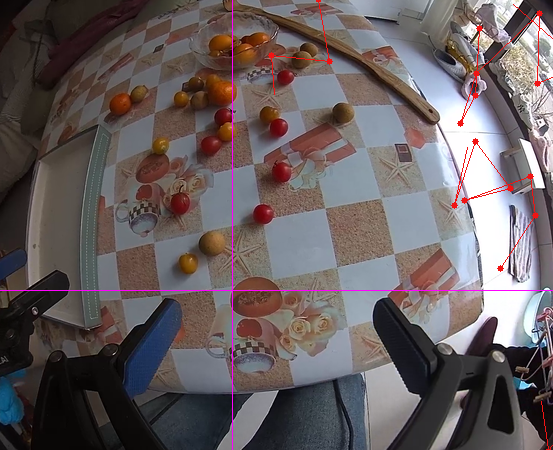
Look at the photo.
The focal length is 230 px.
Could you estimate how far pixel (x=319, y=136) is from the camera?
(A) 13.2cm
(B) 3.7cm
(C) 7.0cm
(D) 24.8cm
(D) 24.8cm

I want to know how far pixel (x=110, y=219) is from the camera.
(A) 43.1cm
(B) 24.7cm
(B) 24.7cm

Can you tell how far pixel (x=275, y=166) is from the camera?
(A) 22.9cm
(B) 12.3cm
(A) 22.9cm

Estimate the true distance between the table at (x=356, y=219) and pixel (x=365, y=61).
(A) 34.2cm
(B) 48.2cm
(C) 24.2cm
(C) 24.2cm

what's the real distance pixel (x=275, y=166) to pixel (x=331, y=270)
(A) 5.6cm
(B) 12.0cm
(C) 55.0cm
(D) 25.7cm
(B) 12.0cm

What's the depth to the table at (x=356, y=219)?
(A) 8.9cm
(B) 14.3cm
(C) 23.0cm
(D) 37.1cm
(C) 23.0cm

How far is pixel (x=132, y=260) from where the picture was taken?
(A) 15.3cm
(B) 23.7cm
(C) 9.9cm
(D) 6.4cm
(B) 23.7cm

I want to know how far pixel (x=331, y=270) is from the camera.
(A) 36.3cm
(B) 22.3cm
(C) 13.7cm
(B) 22.3cm

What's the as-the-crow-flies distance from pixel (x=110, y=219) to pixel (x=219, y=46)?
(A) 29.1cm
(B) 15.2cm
(A) 29.1cm

